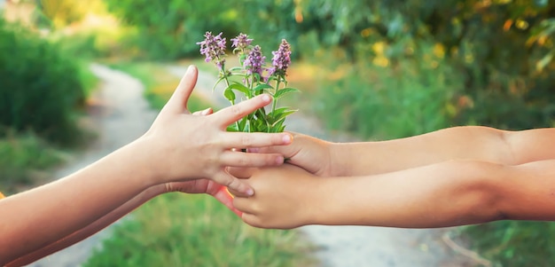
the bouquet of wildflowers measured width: 3 inches
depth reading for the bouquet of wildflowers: 41 inches
